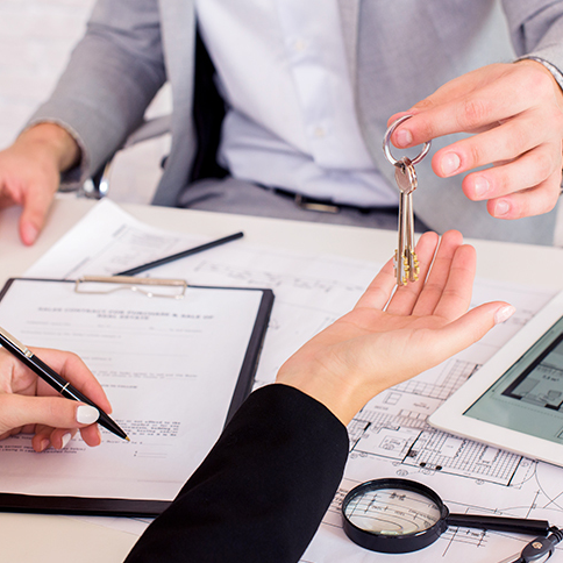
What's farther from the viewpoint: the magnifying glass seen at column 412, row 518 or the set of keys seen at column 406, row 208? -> the set of keys
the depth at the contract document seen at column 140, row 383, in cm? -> 80.8 centimeters
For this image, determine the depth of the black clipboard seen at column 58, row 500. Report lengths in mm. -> 704 millimeters
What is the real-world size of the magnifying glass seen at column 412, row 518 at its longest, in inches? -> 5.1 inches
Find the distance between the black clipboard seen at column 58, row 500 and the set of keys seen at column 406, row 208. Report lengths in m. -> 0.319 meters
